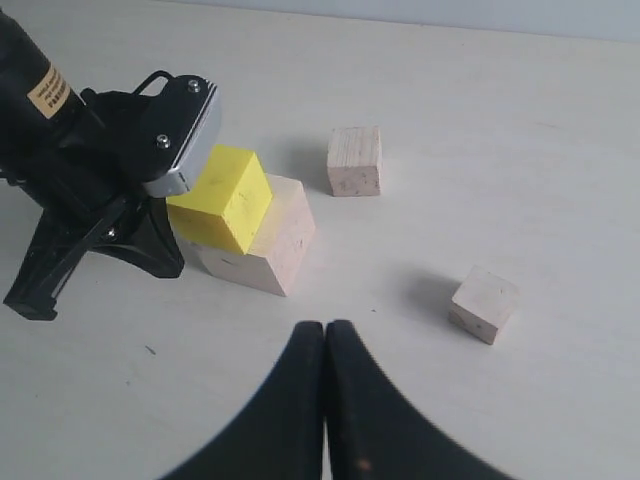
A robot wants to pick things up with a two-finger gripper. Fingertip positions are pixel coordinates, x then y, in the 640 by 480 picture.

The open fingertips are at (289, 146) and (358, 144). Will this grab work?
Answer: No

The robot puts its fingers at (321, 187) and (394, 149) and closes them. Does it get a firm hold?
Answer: Yes

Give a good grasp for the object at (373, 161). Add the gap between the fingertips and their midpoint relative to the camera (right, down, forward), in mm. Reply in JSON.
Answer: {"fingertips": [[322, 166], [392, 164]], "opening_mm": 72, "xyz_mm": [40, -56, 502]}

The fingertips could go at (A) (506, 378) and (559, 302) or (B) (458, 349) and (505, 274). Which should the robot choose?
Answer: B

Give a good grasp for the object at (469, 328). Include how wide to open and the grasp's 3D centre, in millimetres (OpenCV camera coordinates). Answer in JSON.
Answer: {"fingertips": [[447, 291], [520, 332]], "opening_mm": 64, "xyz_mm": [136, 75, 408]}

